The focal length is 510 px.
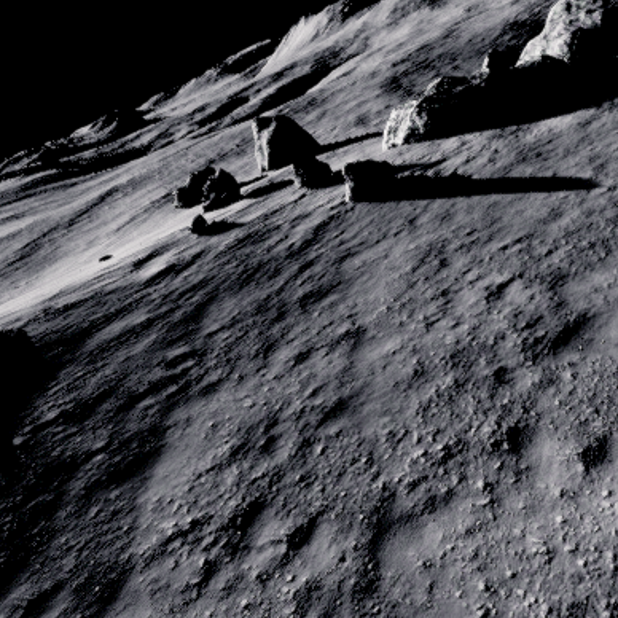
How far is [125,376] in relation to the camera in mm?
12656

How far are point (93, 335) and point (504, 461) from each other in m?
12.6

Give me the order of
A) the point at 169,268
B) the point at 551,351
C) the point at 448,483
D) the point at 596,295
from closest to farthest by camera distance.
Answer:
the point at 448,483 < the point at 551,351 < the point at 596,295 < the point at 169,268

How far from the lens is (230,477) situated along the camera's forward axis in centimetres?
882

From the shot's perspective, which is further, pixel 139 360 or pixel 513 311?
pixel 139 360

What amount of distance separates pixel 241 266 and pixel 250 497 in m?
8.98

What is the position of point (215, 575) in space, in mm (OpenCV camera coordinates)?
(-1272, 3684, 7393)

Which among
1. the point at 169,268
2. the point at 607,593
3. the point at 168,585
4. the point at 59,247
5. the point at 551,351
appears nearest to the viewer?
the point at 607,593

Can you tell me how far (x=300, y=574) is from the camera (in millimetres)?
6893

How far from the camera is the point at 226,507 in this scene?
27.3ft

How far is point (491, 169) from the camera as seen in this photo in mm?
15310

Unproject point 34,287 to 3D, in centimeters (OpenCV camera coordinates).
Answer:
(-1831, -155, 3537)

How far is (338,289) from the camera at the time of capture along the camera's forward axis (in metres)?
12.6

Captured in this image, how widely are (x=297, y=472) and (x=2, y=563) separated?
5124 millimetres

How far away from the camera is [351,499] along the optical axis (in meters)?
7.50

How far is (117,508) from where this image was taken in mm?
9196

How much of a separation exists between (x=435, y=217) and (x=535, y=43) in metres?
20.3

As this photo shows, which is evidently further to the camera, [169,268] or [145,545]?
[169,268]

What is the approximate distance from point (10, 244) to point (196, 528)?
74224mm

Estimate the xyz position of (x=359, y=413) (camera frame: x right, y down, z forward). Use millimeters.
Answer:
(880, 1774, 8839)

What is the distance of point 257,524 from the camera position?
7810 mm

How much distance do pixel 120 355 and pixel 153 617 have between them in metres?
7.56

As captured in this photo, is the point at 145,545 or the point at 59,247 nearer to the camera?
the point at 145,545
